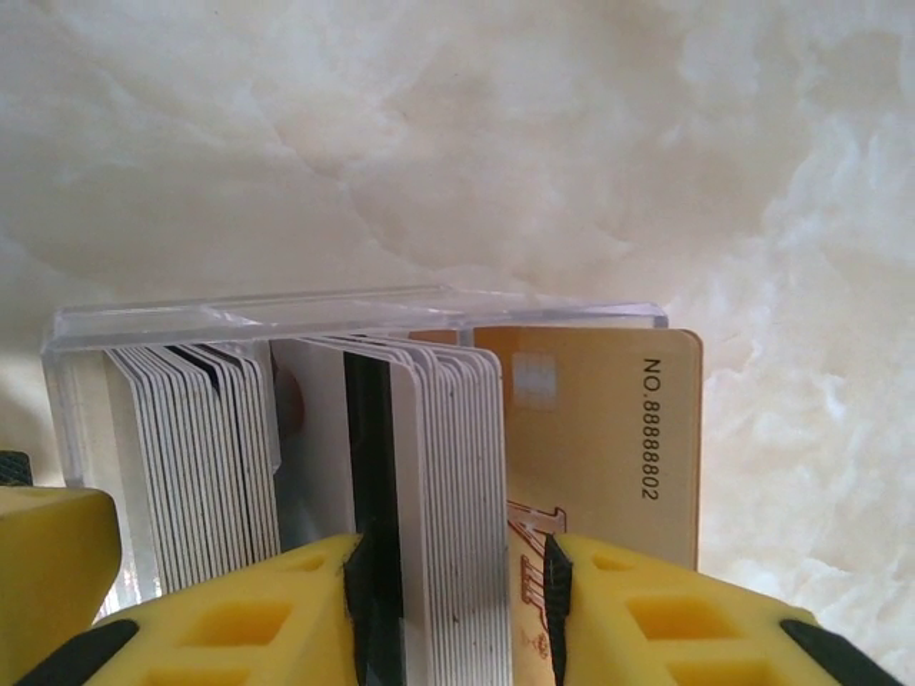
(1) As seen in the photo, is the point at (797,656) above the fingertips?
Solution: No.
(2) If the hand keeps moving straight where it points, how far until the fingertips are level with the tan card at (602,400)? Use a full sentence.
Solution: Only counting the approach direction, the tan card at (602,400) is forward of the fingertip plane by 1.5 cm.
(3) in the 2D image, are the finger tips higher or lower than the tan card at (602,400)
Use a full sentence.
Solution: In the 2D image, the finger tips appear lower than the tan card at (602,400).
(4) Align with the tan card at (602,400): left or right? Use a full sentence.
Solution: Compared with the jaws, the tan card at (602,400) is off to the right.
